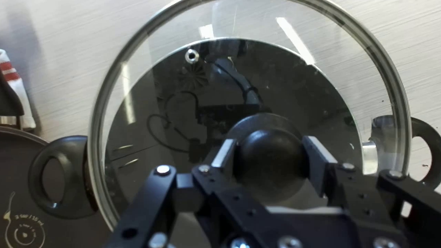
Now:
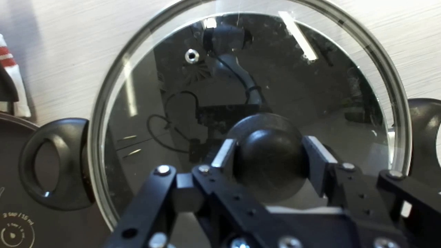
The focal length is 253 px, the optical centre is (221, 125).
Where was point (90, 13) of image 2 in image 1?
[87, 27]
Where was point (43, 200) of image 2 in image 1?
[52, 211]
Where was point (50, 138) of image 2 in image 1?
[55, 156]
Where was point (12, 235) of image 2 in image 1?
[24, 235]
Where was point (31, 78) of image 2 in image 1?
[34, 90]
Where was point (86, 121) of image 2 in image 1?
[87, 137]
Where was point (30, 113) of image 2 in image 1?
[35, 124]
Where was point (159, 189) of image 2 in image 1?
on the gripper
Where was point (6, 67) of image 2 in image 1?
[10, 81]
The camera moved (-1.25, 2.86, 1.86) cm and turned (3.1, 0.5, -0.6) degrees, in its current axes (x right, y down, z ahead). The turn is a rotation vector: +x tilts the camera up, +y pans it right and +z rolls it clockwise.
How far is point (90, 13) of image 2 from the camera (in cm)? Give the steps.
Same point in image 1: (87, 27)
Lens distortion: small
Without the rotation = (87, 27) rotated by (-3.1, -0.5, 0.6) degrees = (88, 41)
Parallax in y = 41 - 13 = 28 px
Pixels from centre = 41 - 125 = -84 px
Depth = (focal length × move down - pixels from centre × move ahead) / parallax = (253 × 2.86 - (-84) × 1.86) / 28 = (723.58 - (-156.24)) / 28 = 879.82 / 28 = 31.4 cm
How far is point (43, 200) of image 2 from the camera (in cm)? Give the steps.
Same point in image 1: (52, 211)
Lens distortion: small
Without the rotation = (52, 211) rotated by (-3.1, -0.5, 0.6) degrees = (44, 225)
Parallax in y = 225 - 200 = 25 px
Pixels from centre = 225 - 125 = 100 px
Depth = (focal length × move down - pixels from centre × move ahead) / parallax = (253 × 2.86 - 100 × 1.86) / 25 = (723.58 - 186) / 25 = 537.58 / 25 = 21.5 cm
